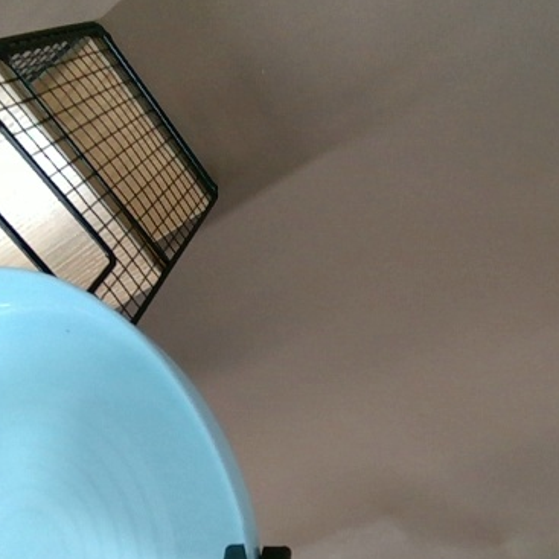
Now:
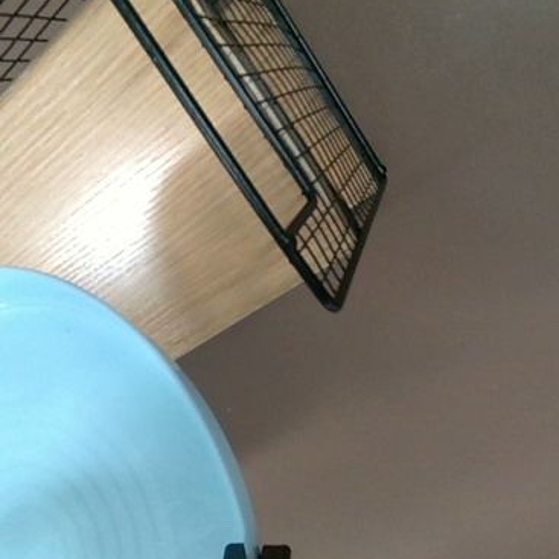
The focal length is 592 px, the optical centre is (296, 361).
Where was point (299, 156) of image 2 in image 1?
[112, 216]
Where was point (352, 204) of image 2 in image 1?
[169, 234]
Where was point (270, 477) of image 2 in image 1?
hidden
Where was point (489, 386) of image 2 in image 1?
[315, 352]
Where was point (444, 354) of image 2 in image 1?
[278, 328]
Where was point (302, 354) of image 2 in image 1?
[166, 327]
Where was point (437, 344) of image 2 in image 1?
[273, 321]
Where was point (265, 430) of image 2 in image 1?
hidden
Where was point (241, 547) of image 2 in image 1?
on the gripper
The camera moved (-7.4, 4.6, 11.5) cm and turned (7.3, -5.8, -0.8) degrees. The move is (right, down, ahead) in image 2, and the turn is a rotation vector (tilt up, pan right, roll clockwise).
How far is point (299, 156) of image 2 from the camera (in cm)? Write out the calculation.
In image 1: (112, 216)
Lens distortion: small
With the camera's turn undone = (112, 216) rotated by (-7.3, 5.8, 0.8) degrees = (181, 295)
Disparity in y = 295 − 156 = 139 px
Pixels from centre = 295 − 361 = -66 px
Depth = (focal length × move down − pixels from centre × move ahead) / disparity = (592 × 4.6 − (-66) × 11.5) / 139 = (2723.2 − (-759)) / 139 = 3482.2 / 139 = 25.1 cm
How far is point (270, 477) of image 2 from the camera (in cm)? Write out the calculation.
In image 1: hidden, so can't triangulate
Estimated depth ≈ 55.2 cm
